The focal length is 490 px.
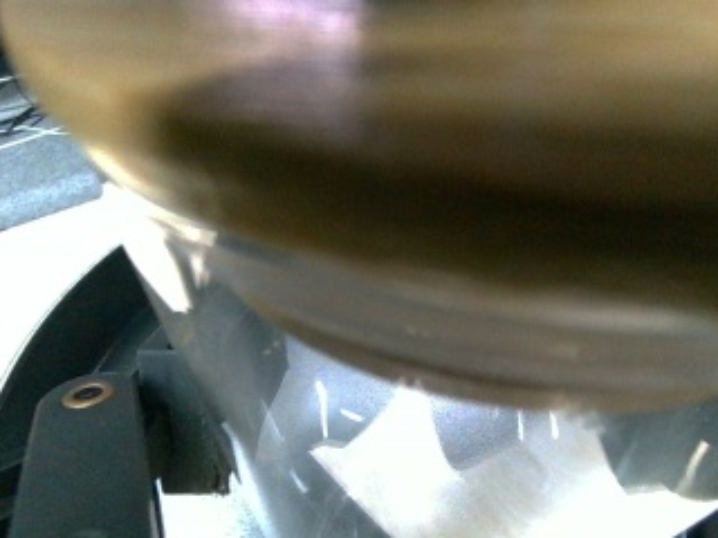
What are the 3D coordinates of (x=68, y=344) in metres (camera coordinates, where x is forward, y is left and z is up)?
(0.209, 0.121, -0.031)

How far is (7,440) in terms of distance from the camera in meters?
0.173

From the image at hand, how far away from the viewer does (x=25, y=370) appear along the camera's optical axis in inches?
7.35

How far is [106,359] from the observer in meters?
0.230

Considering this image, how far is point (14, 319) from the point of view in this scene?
0.255 meters

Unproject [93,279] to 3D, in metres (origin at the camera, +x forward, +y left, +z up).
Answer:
(0.217, 0.115, -0.004)

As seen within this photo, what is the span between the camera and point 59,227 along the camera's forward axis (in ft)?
1.001

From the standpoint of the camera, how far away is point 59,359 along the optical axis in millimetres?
205

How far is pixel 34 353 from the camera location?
192 mm

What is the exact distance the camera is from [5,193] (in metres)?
1.415

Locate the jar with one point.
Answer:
[494, 225]
